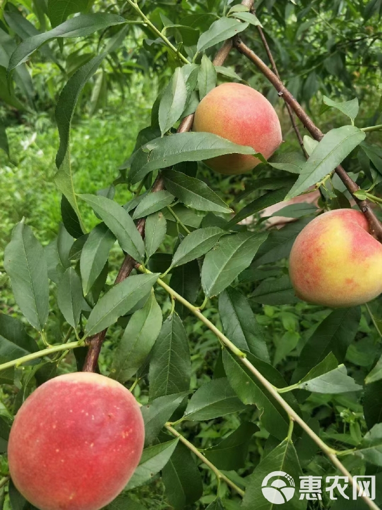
> What depth would a depth sensor at the camera report for the narrow pointed leaf at (181,152)?
Its depth is about 48.5 centimetres.
> What depth does the camera see the shaded leaf at (27,274) at?
It's 45.4 centimetres away.
> Where along the depth axis is the peach at (238,125), counting from the camera?
51.8 centimetres or so.
> Looking at this photo, what's the depth of pixel (325,236)?
Around 47.2 centimetres.
> In three-dimensional space, how far apart are the narrow pointed leaf at (181,152) and the peach at (238,125)?
Roughly 6.3 centimetres.
> What is the true 3D distance from pixel (316,165) to the shaded leaf at (27,274)?
About 21.7 centimetres.
